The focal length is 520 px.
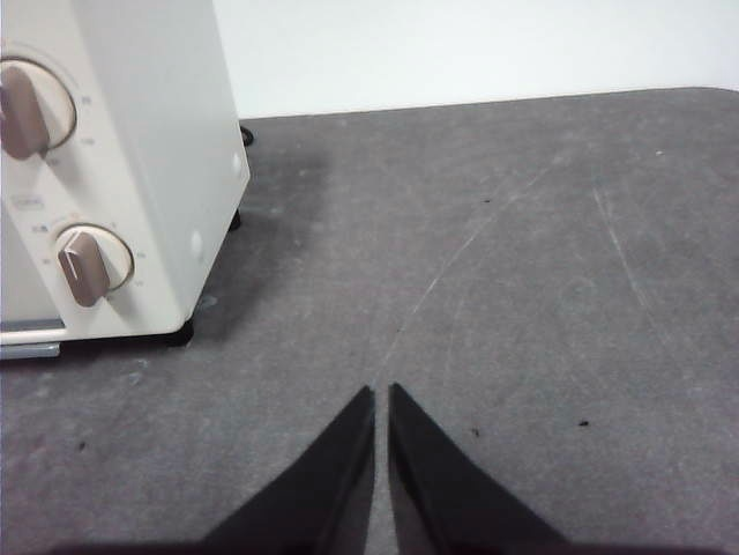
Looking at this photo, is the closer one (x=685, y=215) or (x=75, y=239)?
(x=75, y=239)

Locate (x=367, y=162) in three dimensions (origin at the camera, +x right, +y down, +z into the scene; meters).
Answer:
(-0.011, -0.118, 0.543)

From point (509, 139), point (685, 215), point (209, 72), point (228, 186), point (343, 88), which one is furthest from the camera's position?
point (343, 88)

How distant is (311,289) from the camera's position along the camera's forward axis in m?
0.360

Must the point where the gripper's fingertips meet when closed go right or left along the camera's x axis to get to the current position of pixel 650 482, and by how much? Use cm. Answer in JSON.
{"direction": "right", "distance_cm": 11.6}

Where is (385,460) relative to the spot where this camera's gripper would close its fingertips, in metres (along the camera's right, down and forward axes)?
(0.002, 0.056, 0.119)

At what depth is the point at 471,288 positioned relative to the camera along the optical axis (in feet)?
1.147

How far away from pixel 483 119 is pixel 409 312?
1.239ft

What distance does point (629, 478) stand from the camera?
0.746 ft

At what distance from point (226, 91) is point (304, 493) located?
1.185 ft

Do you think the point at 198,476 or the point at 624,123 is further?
the point at 624,123

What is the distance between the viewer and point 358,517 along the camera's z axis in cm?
9.4

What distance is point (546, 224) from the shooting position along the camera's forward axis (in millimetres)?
412

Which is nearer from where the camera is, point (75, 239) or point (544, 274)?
point (75, 239)

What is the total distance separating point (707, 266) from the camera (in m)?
0.352

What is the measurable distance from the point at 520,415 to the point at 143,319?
7.99 inches

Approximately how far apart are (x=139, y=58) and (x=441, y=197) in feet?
0.919

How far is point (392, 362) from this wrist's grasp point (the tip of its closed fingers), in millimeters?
174

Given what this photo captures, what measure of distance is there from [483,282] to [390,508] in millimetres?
174

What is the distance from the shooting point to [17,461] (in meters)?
0.253

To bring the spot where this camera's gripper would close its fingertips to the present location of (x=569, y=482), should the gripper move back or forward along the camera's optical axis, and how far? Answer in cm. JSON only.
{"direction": "forward", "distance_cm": 10.4}

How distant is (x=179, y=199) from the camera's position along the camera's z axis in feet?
0.926

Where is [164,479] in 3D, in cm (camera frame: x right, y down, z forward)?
(-9.9, 9.4, 24.1)

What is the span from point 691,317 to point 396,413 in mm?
278

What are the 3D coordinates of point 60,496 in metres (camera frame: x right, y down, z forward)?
(-0.144, 0.100, 0.237)

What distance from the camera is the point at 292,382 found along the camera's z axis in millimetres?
289

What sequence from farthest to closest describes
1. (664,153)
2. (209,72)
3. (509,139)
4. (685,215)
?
1. (509,139)
2. (664,153)
3. (685,215)
4. (209,72)
